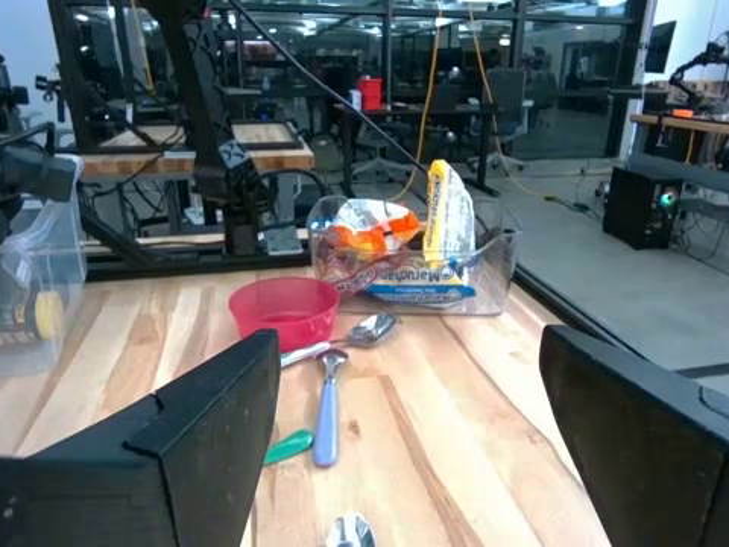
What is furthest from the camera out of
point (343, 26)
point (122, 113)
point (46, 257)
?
point (343, 26)

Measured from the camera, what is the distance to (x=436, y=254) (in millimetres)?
593

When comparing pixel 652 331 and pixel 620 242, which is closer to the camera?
pixel 652 331

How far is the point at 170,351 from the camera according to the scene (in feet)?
1.708

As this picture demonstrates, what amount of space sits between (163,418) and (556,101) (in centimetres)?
540.6

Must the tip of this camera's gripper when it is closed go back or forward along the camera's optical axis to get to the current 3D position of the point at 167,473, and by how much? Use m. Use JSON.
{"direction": "back", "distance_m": 0.049}

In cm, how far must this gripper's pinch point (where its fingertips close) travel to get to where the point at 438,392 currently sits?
36.3

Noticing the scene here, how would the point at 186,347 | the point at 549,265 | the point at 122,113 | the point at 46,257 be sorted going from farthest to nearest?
1. the point at 549,265
2. the point at 122,113
3. the point at 186,347
4. the point at 46,257

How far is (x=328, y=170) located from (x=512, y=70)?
72.21 inches

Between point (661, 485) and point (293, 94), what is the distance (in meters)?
4.460

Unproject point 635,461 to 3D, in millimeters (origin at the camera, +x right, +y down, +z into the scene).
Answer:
(41, 29, 74)

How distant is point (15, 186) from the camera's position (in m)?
0.442

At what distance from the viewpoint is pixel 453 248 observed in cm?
60.9

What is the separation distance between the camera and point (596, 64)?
15.466 feet

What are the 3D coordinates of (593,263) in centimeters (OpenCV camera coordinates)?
(139.2, -6.1, 298.3)

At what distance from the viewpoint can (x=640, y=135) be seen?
3.409m

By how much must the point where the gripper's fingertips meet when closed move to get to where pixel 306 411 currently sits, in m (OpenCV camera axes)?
(-0.063, 0.101, 0.324)

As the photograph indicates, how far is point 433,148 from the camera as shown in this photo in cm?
452.6

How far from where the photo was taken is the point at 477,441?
0.396 m

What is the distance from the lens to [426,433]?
406 mm

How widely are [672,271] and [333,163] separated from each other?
9.172ft

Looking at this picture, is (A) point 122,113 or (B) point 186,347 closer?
(B) point 186,347

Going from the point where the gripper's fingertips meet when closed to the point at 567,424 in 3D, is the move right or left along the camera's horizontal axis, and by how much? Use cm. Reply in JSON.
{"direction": "right", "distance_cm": 2.6}

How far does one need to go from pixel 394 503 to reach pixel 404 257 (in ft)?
1.015

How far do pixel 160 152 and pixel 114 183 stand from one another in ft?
0.566

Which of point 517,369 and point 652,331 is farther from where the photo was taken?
point 652,331

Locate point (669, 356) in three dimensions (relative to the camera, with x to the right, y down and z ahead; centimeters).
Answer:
(127.1, 34.5, 203.0)
